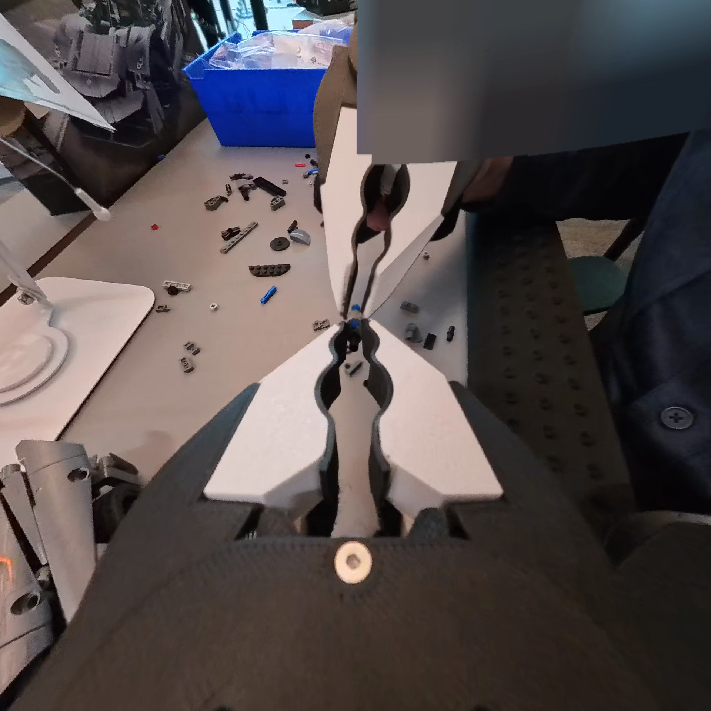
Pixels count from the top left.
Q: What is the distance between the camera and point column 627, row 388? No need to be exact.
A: Roughly 22 cm
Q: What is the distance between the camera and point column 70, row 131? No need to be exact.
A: Roughly 38 cm
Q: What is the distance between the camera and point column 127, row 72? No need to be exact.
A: Roughly 43 cm
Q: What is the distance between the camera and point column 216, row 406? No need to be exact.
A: Roughly 25 cm
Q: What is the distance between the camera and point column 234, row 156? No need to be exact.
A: Roughly 50 cm
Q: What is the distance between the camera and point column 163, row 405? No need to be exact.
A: Roughly 26 cm
